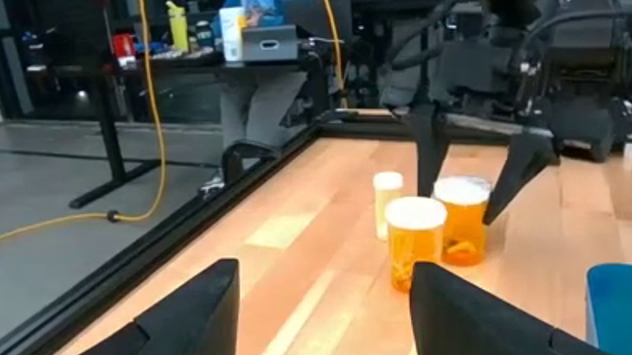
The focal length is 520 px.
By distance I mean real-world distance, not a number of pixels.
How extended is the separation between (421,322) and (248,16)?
2410 mm

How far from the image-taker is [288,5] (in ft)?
7.662

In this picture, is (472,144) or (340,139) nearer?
(472,144)

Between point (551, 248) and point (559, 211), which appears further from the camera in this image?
point (559, 211)

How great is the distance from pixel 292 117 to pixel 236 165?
196.5 cm

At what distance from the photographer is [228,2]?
8.093ft

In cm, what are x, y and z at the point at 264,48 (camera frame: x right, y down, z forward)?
(-22.1, -54.5, 221.0)

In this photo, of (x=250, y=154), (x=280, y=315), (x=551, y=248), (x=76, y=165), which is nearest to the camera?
(x=280, y=315)

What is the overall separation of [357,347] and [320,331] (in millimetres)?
31

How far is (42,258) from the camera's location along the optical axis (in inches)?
90.88

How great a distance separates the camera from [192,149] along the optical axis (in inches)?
144.47

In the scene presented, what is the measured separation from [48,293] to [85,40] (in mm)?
1194

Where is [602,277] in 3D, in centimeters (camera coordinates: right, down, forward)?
(16.5, 5.8, 30.7)

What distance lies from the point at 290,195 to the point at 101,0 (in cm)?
215.0

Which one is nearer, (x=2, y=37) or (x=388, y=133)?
(x=388, y=133)

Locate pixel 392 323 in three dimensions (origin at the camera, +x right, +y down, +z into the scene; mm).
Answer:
(54, 105, 372)

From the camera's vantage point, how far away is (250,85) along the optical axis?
262.6cm

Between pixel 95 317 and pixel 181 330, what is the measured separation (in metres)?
0.365

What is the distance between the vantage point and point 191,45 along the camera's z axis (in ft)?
7.983

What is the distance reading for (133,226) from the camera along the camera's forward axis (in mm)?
2576

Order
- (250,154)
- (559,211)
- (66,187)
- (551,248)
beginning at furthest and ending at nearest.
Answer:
1. (66,187)
2. (250,154)
3. (559,211)
4. (551,248)

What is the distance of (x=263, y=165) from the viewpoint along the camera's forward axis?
68.3 cm

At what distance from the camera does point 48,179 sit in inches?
130.85
